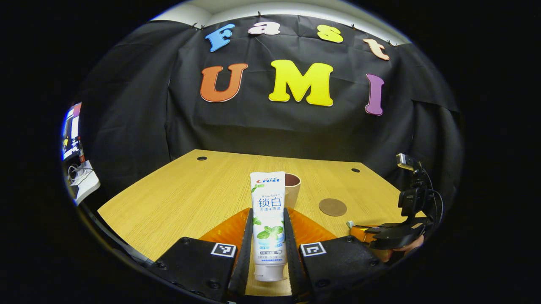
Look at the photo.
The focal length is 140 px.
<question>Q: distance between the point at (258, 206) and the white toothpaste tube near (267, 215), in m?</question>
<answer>About 0.014 metres</answer>
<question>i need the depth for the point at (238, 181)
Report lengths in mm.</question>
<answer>About 425 millimetres</answer>
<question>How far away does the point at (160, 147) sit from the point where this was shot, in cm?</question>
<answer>About 65.0 centimetres</answer>
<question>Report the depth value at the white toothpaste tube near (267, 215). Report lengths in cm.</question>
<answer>About 12.2 centimetres</answer>
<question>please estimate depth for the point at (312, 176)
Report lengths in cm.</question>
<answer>About 49.0 centimetres</answer>
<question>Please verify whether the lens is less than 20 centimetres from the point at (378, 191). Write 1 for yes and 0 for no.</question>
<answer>0</answer>
